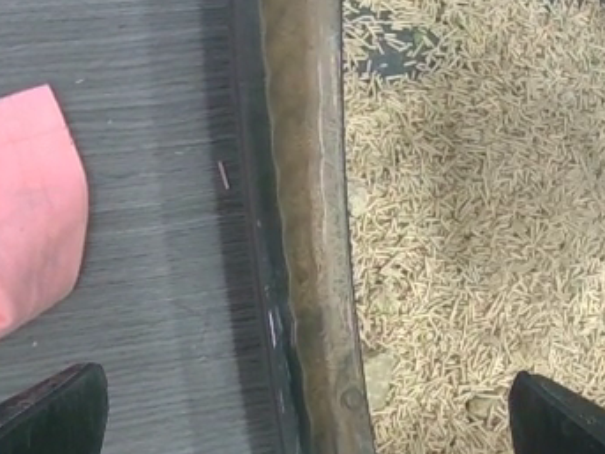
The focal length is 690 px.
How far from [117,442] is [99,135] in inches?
5.31

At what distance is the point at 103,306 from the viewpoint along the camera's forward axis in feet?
0.988

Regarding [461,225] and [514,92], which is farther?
[514,92]

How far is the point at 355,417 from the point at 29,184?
168 mm

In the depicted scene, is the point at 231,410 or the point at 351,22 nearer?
the point at 231,410

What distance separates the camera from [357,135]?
0.325m

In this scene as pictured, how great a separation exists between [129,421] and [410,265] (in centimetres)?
14.2

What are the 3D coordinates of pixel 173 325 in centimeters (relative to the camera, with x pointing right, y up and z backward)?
(-5.7, -4.4, -30.6)

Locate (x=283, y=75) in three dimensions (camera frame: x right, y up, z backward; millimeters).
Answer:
(-7, 52, -246)

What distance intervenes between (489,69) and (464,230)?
0.083 meters

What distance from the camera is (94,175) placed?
1.016 ft

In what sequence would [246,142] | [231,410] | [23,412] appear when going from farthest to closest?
[231,410]
[246,142]
[23,412]

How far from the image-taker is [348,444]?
231 mm

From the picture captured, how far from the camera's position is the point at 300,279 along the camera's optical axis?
24.0cm

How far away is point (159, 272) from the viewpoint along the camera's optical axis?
0.308 metres

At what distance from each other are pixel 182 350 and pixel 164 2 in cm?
15.8

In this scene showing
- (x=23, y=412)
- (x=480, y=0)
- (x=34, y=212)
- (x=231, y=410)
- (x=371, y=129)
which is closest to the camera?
(x=23, y=412)

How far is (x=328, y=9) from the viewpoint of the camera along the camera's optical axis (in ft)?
0.772

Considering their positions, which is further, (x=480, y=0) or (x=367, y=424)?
(x=480, y=0)

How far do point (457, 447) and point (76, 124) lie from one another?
224 mm

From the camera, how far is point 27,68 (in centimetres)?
31.1

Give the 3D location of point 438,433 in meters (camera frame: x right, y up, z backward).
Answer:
(0.062, -0.094, -0.306)

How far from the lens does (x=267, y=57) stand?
0.251 m
